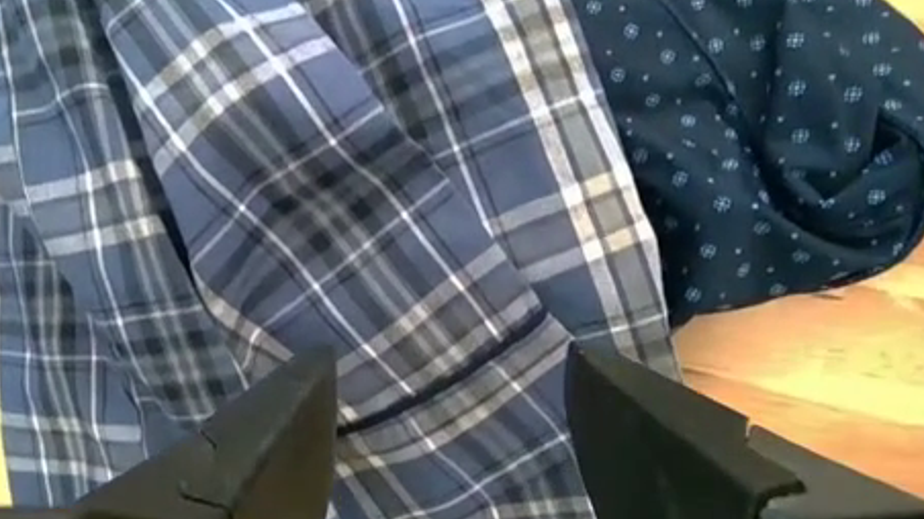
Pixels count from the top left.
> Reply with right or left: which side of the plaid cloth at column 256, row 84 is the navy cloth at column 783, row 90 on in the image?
Right.
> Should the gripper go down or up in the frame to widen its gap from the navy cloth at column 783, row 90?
Down.
